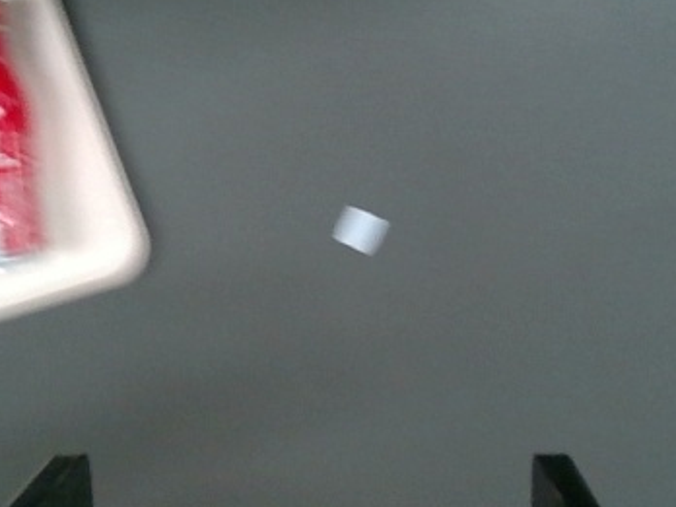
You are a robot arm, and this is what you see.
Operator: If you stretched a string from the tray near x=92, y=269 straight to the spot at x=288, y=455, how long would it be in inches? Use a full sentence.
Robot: The actual distance between the tray near x=92, y=269 and the spot at x=288, y=455 is close to 8.6 in.
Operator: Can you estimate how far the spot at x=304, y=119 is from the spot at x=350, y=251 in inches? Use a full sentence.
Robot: The segment joining the spot at x=350, y=251 and the spot at x=304, y=119 has a length of 4.2 in.
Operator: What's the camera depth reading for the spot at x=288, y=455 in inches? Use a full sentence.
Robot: The camera's distance to the spot at x=288, y=455 comes out to 24.5 in.
